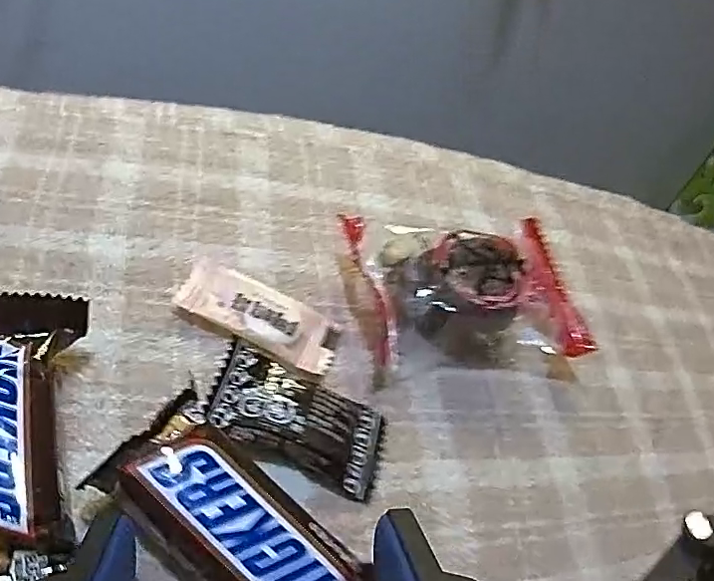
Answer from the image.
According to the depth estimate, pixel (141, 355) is 6.4 in from the camera.
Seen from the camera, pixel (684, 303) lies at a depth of 11.7 in.
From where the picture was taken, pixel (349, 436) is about 6.4 in away.
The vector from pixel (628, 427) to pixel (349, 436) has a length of 4.9 in.
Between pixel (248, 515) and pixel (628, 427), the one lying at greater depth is pixel (628, 427).
